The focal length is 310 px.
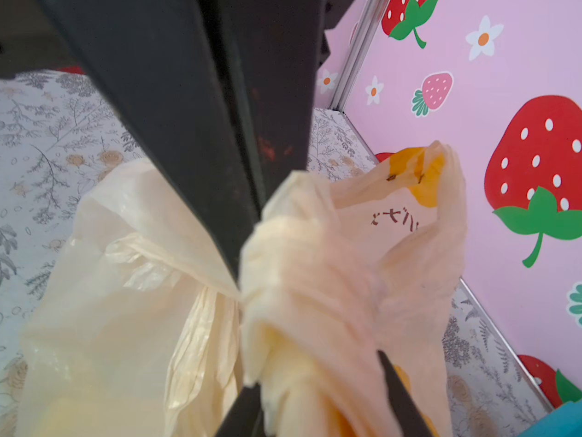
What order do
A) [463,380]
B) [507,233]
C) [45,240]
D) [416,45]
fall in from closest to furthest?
[45,240]
[463,380]
[507,233]
[416,45]

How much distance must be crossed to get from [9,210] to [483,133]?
0.638 m

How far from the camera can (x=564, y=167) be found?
14.87 inches

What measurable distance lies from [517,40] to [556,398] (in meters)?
0.480

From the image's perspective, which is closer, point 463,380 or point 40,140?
point 463,380

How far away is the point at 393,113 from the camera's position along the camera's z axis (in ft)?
2.138

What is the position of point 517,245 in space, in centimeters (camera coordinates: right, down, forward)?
(34.3, 3.8, 43.7)

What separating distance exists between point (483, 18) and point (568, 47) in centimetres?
14.8

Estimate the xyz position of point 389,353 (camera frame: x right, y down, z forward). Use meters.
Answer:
(0.041, 0.051, 0.127)

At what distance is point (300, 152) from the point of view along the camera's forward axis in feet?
0.221

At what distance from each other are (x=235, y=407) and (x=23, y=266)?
1.150 ft

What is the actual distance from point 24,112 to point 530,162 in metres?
0.720

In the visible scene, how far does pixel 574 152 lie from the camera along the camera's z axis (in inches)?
14.41

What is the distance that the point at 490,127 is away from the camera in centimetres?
46.3

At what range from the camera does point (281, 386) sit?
2.66 inches

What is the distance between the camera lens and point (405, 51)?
0.611 m

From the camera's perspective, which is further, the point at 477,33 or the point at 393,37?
the point at 393,37

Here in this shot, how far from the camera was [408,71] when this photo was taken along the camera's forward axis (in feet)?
1.986

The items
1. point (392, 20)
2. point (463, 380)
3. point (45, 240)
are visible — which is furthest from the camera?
point (392, 20)

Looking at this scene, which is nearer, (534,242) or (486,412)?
(486,412)

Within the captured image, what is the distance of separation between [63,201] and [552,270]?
2.065 feet

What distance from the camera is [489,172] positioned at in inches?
18.50

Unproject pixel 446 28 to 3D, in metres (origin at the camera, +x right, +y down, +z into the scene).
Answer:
(0.288, -0.329, 0.522)
